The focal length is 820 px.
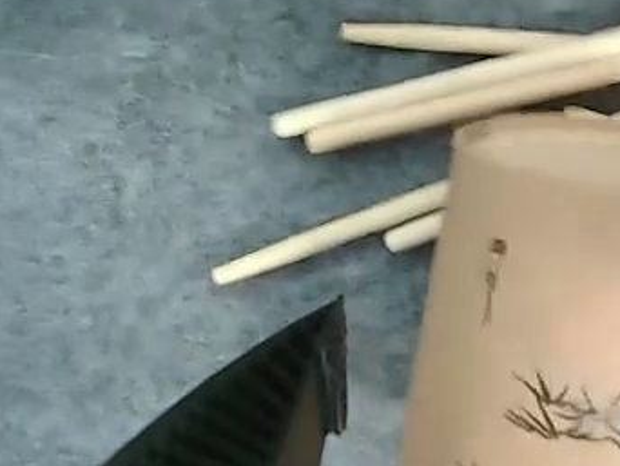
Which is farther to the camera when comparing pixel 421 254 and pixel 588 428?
pixel 421 254

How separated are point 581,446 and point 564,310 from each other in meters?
0.02

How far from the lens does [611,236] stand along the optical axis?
125 mm

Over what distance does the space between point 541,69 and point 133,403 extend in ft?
0.46

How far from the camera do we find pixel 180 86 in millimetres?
198

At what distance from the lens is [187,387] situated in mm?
226

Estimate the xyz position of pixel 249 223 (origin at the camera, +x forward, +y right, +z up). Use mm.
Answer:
(207, -15, 2)

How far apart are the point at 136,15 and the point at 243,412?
4.55 inches

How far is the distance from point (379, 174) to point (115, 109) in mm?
66

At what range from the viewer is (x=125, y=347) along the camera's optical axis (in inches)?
8.87

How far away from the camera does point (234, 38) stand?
0.628ft

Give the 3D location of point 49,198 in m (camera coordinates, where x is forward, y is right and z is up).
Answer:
(0.214, -0.066, 0.009)

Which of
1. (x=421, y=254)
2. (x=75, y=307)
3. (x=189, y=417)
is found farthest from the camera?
(x=75, y=307)

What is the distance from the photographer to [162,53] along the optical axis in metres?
0.20

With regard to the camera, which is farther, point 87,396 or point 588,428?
point 87,396

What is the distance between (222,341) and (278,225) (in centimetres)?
3.7

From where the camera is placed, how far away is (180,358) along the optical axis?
224mm

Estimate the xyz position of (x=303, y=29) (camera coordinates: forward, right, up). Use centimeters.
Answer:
(18.8, -0.1, 4.7)

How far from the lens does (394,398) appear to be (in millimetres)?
218

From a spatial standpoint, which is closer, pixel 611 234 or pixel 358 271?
pixel 611 234

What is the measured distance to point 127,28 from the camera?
0.20m

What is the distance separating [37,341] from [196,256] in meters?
0.05

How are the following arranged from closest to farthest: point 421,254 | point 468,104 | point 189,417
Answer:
point 189,417
point 468,104
point 421,254
